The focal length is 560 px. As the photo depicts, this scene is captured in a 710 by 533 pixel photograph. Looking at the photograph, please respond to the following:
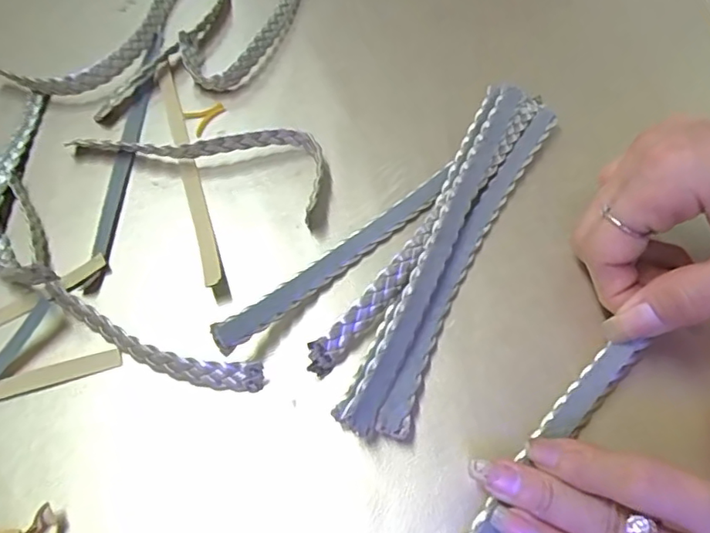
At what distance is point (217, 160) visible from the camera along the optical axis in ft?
0.980

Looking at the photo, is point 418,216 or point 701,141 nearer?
point 701,141

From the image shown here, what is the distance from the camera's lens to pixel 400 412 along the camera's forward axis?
0.216 metres

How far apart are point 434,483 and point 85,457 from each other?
0.138m

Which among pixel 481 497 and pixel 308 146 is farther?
pixel 308 146

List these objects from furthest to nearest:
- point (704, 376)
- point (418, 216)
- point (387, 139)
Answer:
1. point (387, 139)
2. point (418, 216)
3. point (704, 376)

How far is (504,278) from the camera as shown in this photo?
25.3cm

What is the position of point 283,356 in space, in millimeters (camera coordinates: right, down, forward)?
(-32, 40, 250)

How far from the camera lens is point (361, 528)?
20.2 centimetres

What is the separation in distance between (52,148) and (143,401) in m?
0.165

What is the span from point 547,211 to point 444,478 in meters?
0.139

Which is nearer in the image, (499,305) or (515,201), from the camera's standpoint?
(499,305)

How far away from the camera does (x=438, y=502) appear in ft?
0.673

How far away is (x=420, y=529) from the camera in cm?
20.1

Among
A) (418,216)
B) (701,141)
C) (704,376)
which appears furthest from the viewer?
(418,216)

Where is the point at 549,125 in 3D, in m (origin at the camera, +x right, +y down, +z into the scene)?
(0.102, -0.074, 0.292)

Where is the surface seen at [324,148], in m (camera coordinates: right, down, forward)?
(-0.016, -0.064, 0.302)

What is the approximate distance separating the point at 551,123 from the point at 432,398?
161 millimetres

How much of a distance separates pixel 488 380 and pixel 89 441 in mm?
165

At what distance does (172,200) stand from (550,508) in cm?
22.5

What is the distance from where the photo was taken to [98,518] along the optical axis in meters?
0.212

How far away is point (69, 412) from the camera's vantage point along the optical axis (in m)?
0.233

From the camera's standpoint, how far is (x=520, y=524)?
7.60 inches
